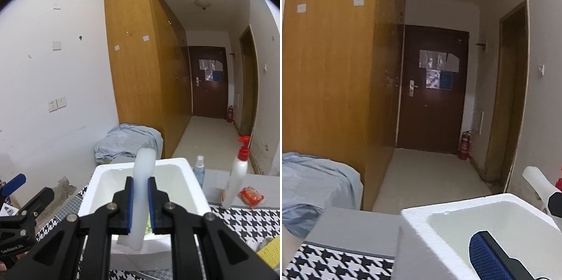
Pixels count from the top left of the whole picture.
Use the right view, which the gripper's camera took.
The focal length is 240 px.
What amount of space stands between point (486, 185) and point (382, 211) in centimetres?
143.5

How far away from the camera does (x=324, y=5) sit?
1.196m

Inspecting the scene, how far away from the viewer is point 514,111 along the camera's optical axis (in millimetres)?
2488

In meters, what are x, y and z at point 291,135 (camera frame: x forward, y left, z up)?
(1.363, 0.818, 0.040)

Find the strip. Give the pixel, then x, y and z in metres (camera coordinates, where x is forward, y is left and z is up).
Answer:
(539, 182), at (0.201, -0.111, -0.036)

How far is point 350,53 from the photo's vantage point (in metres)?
1.272

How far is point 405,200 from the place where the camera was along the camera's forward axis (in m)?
2.216

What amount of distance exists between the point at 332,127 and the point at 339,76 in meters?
0.310

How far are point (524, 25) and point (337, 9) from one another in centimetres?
188.7

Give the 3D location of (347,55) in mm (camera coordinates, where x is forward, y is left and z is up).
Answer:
(1274, 408, 495)

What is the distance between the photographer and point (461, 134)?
3985 mm

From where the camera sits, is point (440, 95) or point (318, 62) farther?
point (440, 95)

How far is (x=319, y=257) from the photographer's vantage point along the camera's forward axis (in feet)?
1.143

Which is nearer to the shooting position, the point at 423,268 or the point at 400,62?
the point at 423,268

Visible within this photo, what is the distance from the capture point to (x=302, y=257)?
337mm

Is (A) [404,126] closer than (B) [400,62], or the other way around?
(B) [400,62]

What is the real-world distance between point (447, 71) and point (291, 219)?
11.064 feet

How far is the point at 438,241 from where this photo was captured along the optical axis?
0.647 ft
